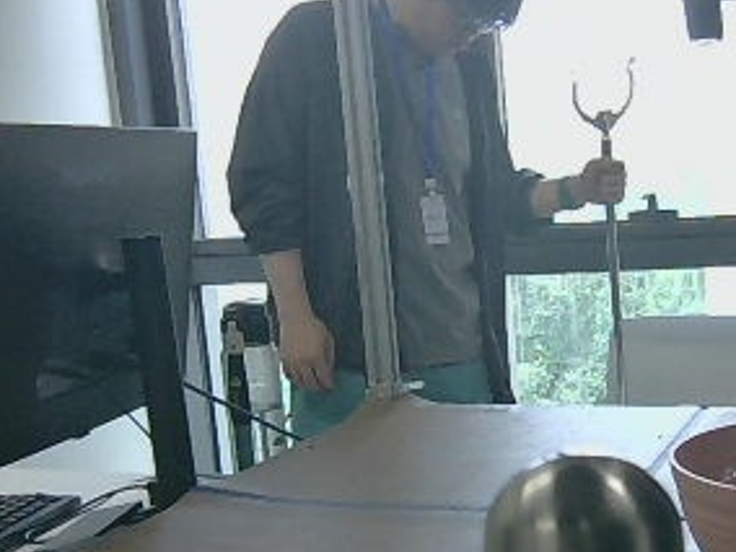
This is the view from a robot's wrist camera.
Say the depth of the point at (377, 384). About 1.46m.
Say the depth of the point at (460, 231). About 2.23m.
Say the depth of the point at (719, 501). About 0.66m.
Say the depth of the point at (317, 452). About 1.26m.
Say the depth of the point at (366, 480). About 1.12m.
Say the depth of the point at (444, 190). About 2.19m.
